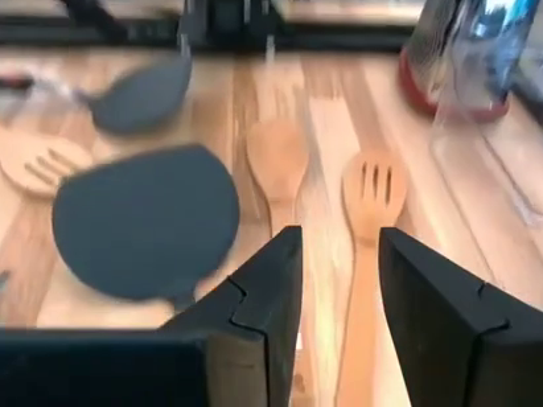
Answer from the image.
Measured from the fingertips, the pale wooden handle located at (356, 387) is 202 mm away.
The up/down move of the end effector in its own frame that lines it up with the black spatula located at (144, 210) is 80 mm down.
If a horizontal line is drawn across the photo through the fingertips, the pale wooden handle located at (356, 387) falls below it.
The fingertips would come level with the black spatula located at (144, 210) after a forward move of 188 mm.
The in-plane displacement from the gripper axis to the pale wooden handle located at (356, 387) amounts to 24 mm right and 168 mm down.
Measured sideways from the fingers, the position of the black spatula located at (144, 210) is 126 mm left.
